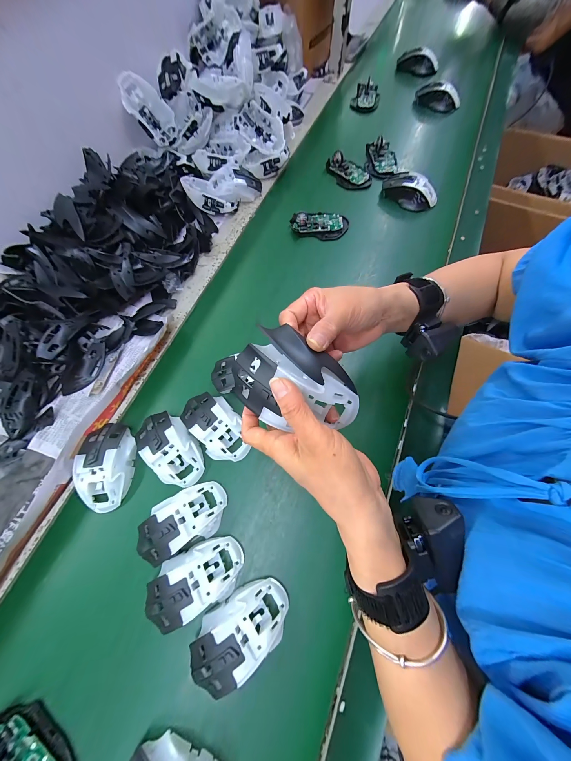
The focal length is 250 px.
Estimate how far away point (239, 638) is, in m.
0.252
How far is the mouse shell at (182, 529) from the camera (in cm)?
31.0
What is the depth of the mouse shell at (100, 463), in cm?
34.1
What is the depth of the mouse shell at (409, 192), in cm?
51.0
